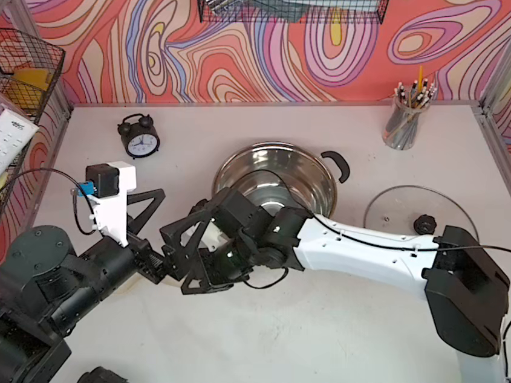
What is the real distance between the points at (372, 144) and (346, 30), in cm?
29.9
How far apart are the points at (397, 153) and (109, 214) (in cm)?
82.8
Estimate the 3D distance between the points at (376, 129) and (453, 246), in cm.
69.9
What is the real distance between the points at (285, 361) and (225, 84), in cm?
70.4
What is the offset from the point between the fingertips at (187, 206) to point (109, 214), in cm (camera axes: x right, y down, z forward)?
-7.1, -0.4, -9.7
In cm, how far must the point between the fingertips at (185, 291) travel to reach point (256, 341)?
17.8
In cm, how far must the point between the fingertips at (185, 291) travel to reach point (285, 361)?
23.3
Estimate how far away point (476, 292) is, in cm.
51.0
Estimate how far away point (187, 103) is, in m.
1.27
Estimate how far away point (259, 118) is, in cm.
124.3
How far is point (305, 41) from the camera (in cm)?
111.6
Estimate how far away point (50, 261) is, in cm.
41.1
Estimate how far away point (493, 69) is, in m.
1.19
